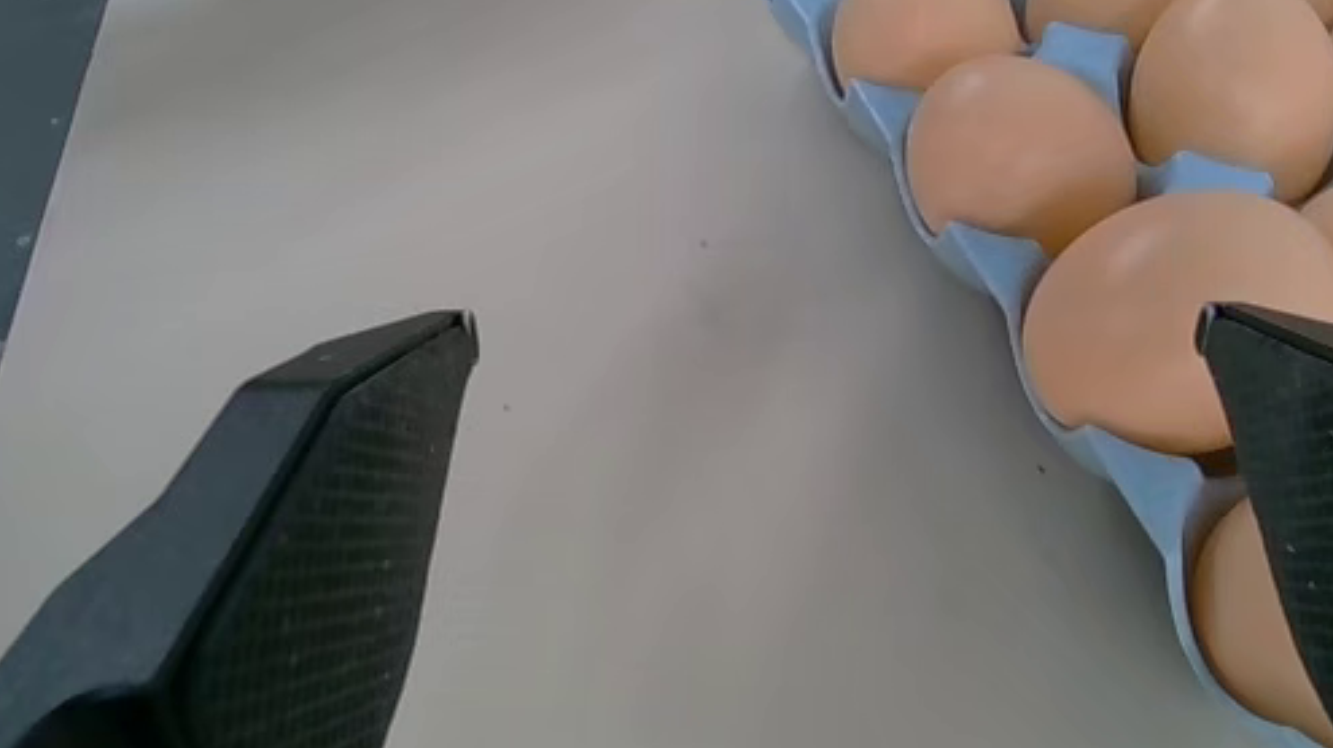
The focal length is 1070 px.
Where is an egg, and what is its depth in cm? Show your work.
Position in the image: (1108, 326)
Edge pixels: (1069, 426), (1284, 206)
Span in the image = sqrt((1284 - 1069)**2 + (426 - 206)**2) = 308 px
Real span ~ 5.0 cm
Depth = focal length * real span / span in the image = 1070 * 5.0 / 308 = 17.4 cm
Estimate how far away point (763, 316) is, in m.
0.223
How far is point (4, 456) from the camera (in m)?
0.199
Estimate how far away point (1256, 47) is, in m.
0.187
